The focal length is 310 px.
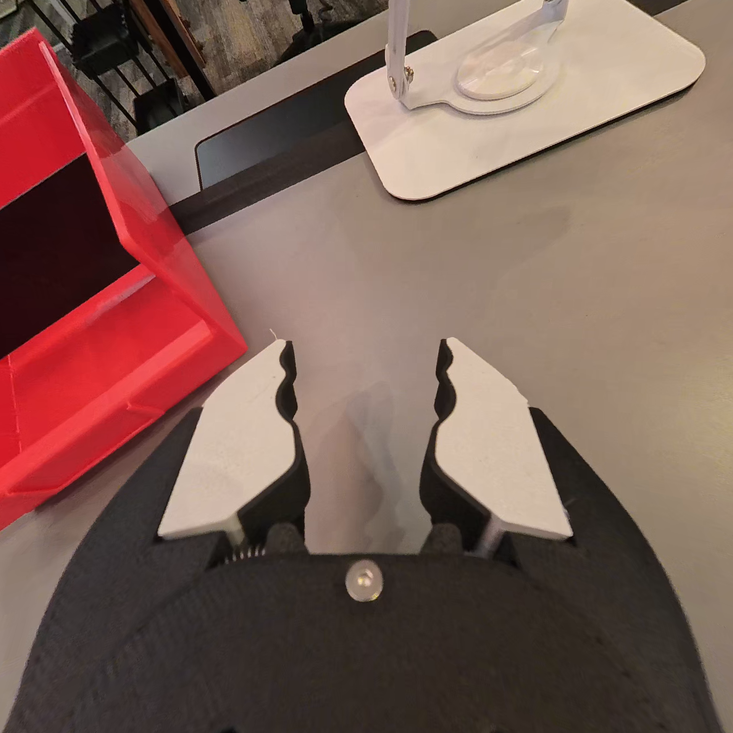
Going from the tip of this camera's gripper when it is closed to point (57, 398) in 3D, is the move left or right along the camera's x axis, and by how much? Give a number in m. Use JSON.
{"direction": "left", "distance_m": 0.238}

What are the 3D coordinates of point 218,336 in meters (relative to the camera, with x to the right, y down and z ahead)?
(-0.078, -0.016, 0.163)

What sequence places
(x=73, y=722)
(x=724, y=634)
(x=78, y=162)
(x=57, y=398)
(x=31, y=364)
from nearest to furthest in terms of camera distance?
(x=73, y=722), (x=724, y=634), (x=78, y=162), (x=57, y=398), (x=31, y=364)

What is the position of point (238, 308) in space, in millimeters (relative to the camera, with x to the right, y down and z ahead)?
(-96, -44, 231)

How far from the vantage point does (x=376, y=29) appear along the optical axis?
0.312 metres

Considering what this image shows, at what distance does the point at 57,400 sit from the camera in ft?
0.777

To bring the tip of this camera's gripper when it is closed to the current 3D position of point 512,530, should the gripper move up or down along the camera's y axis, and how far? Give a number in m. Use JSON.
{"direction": "down", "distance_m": 0.043}

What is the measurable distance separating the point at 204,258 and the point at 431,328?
0.199 meters

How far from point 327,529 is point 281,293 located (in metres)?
0.159

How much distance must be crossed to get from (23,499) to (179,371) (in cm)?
11.2

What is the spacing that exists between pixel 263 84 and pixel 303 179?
0.535 feet

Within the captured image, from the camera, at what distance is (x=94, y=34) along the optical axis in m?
1.335

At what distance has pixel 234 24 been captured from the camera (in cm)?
196.9

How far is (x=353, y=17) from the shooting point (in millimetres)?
1689

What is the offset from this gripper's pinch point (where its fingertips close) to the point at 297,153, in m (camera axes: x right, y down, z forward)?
(-0.062, -0.180, 0.133)

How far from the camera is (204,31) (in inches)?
80.15

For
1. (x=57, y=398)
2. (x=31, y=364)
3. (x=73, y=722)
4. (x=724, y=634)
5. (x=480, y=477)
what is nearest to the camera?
(x=73, y=722)

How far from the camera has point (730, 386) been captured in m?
0.146

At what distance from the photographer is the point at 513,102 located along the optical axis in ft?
0.738

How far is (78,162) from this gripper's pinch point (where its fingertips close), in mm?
217

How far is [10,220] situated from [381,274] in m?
0.236

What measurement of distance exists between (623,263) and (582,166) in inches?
3.11

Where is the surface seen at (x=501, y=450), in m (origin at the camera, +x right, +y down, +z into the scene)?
(0.033, 0.021, 0.075)

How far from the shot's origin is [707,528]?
0.131 metres

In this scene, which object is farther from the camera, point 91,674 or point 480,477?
point 480,477
